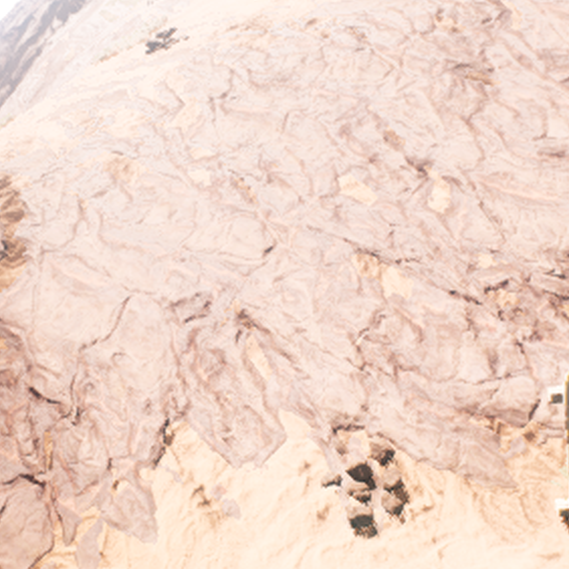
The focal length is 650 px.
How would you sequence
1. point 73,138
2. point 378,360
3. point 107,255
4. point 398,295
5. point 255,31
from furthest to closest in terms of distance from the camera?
point 255,31
point 73,138
point 107,255
point 398,295
point 378,360

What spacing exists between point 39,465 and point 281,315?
228 cm

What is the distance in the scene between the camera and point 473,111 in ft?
24.6

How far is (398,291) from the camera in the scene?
5.72 meters

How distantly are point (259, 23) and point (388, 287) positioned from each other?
5.93 metres

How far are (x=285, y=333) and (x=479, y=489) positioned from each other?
1834 mm

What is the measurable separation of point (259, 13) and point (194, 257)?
19.8 ft

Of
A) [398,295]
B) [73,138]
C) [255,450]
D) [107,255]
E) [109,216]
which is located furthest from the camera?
[73,138]

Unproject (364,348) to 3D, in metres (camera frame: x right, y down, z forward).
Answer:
(0.59, 0.50, 5.24)

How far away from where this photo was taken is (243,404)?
192 inches

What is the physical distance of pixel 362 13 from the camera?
932 cm

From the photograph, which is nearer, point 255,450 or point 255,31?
point 255,450

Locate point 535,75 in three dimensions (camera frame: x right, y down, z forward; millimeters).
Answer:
(2771, -2369, 7878)

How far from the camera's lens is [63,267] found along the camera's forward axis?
232 inches

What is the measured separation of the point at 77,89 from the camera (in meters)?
10.1

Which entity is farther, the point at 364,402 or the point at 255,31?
the point at 255,31

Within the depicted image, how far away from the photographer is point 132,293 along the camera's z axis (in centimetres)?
566

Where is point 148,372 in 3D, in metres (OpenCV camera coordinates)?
(-1.12, 0.71, 5.09)

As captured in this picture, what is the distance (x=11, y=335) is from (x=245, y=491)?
2.43 metres

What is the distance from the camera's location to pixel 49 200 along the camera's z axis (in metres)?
6.74

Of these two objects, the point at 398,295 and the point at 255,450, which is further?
the point at 398,295

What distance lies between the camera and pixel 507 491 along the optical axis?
14.2 ft

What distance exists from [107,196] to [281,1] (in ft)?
19.3
